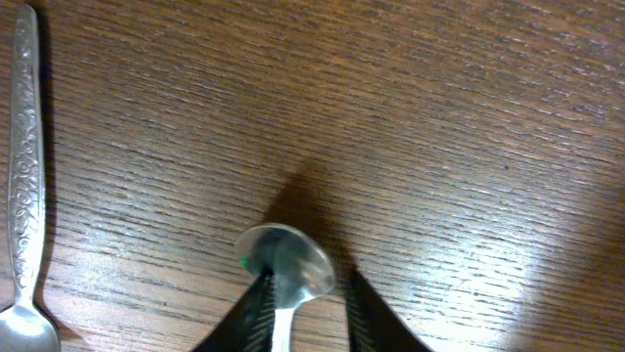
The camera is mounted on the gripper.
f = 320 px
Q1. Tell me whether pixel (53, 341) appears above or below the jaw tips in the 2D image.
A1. below

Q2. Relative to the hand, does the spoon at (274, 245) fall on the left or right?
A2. left

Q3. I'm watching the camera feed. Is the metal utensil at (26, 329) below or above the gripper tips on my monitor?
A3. below

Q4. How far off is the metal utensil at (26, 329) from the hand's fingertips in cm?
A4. 9.3 cm

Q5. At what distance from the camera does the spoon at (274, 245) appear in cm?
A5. 8.9 cm

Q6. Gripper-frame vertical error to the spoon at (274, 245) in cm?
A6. 1.5 cm up

